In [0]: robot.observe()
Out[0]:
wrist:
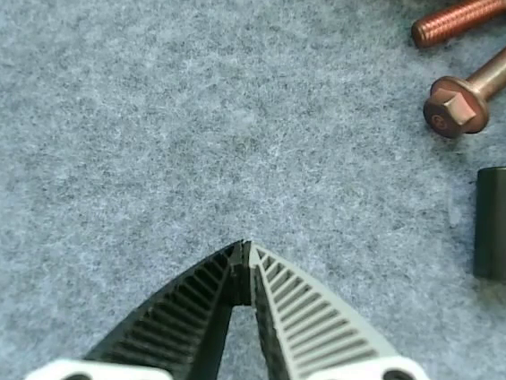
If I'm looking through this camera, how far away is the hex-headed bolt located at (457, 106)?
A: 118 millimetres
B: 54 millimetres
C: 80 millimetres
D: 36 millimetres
A
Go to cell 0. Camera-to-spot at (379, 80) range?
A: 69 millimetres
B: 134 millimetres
B
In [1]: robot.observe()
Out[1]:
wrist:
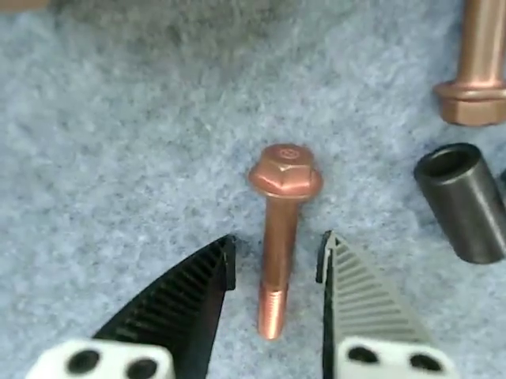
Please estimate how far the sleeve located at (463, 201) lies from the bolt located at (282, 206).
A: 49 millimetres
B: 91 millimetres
A
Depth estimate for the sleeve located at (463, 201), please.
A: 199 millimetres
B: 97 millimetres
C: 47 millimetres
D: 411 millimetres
B
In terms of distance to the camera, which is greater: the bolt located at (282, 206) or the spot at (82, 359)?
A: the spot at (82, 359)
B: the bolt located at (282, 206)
B
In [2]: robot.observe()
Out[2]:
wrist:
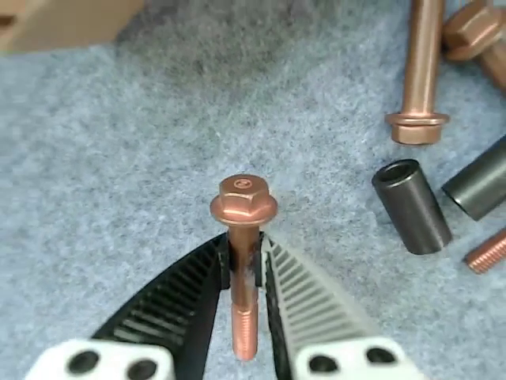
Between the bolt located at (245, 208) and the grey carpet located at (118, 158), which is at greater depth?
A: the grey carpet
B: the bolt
A
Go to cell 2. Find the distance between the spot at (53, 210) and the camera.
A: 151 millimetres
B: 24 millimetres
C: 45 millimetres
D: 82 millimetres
A
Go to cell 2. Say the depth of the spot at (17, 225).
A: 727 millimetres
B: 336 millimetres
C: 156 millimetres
C
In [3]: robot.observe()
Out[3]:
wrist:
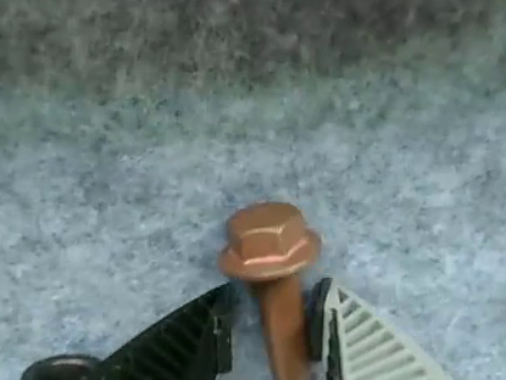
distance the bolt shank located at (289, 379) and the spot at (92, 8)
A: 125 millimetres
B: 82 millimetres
B
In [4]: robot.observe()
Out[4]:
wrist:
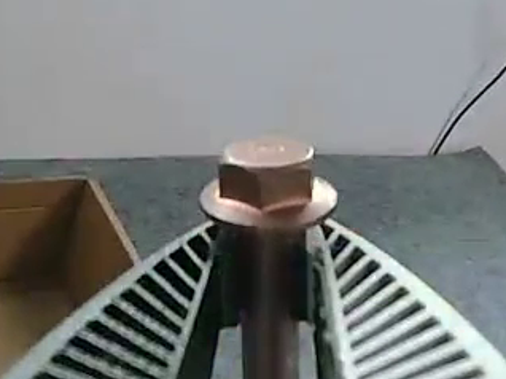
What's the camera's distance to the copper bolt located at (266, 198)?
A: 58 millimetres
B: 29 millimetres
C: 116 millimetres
C
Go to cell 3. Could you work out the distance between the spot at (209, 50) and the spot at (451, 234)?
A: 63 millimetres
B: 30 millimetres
A
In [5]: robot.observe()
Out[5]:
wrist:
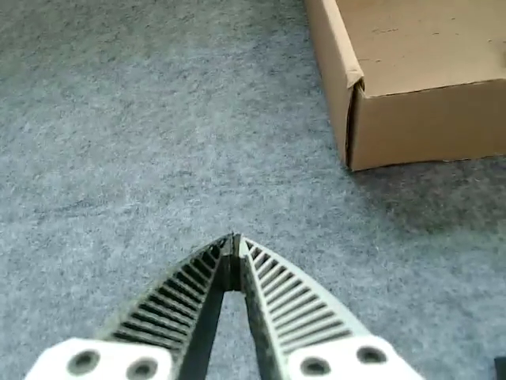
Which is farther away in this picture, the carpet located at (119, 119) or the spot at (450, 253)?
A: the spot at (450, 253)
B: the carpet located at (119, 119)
B
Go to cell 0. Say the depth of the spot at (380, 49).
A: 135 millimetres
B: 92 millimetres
A
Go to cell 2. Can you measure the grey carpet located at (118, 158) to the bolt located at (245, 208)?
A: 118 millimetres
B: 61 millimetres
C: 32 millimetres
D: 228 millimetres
B
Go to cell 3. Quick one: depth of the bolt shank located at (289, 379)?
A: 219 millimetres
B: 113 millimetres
B
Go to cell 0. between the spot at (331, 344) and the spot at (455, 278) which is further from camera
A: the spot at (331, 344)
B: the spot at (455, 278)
B
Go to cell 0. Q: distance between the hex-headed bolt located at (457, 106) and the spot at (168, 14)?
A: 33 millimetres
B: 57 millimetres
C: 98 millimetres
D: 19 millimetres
C
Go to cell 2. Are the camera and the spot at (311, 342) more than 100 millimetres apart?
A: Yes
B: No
B
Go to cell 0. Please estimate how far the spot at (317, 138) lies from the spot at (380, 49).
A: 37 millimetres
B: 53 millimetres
A
